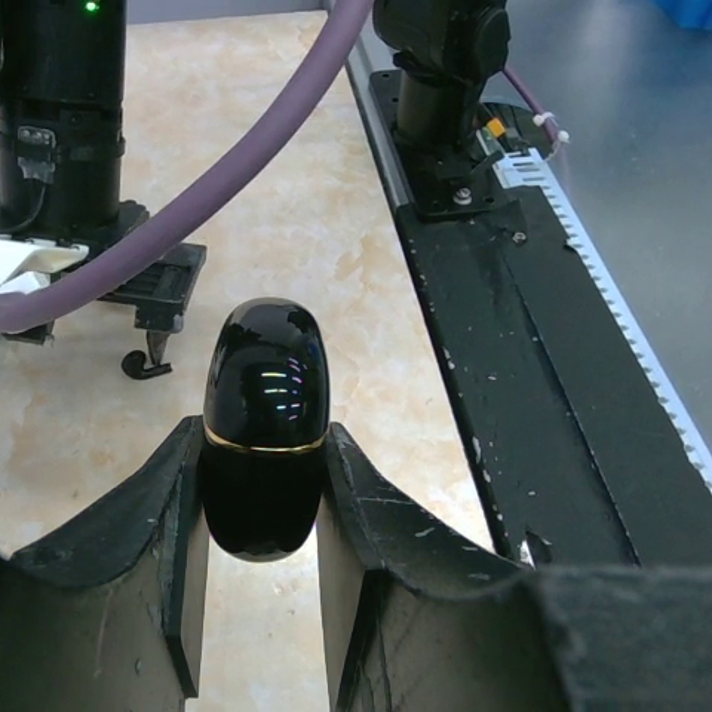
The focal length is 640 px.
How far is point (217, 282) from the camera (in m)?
0.451
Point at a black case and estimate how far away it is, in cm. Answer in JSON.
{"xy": [263, 392], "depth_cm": 11.3}
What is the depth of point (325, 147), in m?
0.541
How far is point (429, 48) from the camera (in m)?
0.429
